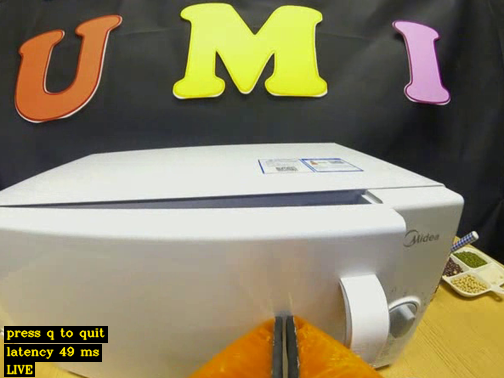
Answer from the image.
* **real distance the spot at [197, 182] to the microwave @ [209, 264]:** 8 centimeters.
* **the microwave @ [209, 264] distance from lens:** 13 centimeters.
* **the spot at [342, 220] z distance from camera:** 13 centimeters.
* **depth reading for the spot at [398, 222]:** 13 centimeters.
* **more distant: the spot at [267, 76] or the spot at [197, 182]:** The spot at [267, 76].
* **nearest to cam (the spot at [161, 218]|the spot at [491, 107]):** The spot at [161, 218].
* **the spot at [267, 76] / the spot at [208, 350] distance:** 60 centimeters.
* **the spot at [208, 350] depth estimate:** 15 centimeters.
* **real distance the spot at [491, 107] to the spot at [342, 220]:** 81 centimeters.
